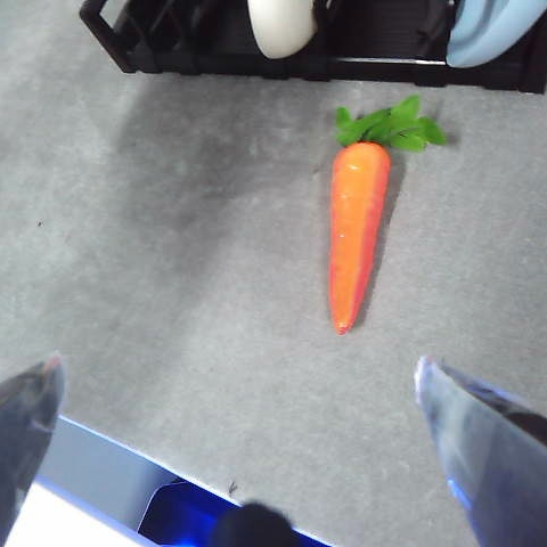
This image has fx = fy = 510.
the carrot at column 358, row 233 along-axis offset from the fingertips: 23 centimetres
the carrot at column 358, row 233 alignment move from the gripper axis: right 8 centimetres / down 3 centimetres
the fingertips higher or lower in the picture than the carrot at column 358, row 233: lower
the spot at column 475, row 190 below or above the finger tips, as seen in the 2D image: above
